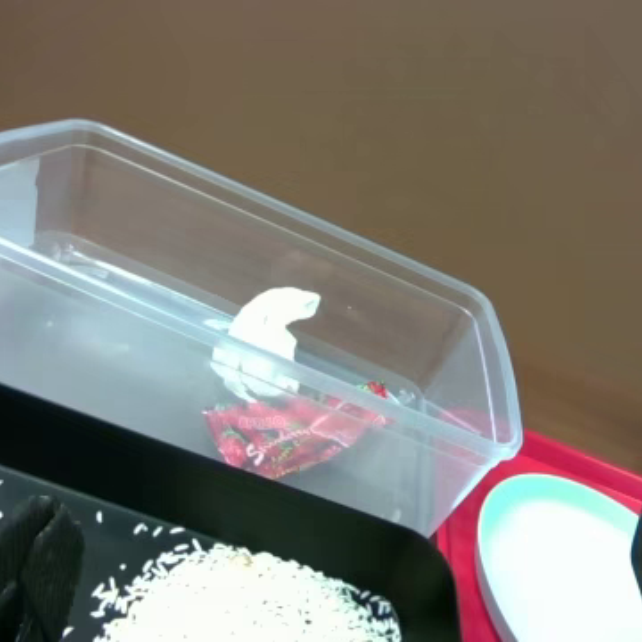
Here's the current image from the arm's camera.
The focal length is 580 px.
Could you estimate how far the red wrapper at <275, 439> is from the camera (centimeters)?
27.7cm.
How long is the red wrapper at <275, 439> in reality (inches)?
2.9in.
